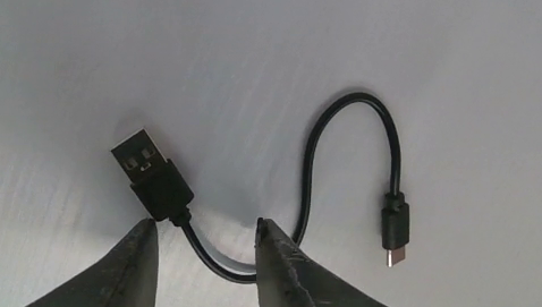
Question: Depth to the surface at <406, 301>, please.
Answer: approximately 18.0 cm

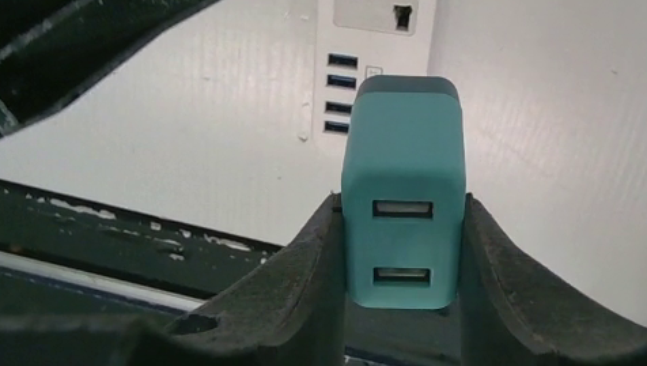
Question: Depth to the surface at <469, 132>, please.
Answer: approximately 27.9 cm

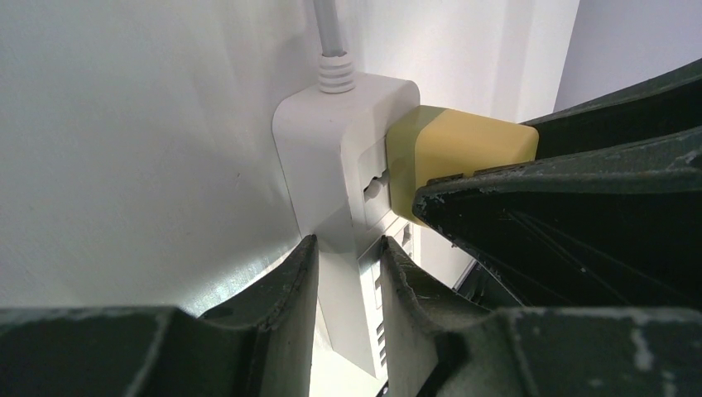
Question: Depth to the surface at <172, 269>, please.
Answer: approximately 10.9 cm

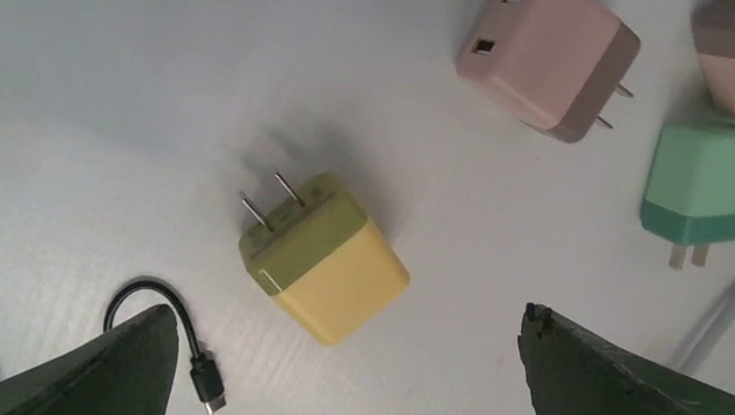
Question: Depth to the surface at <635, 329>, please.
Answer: approximately 28.1 cm

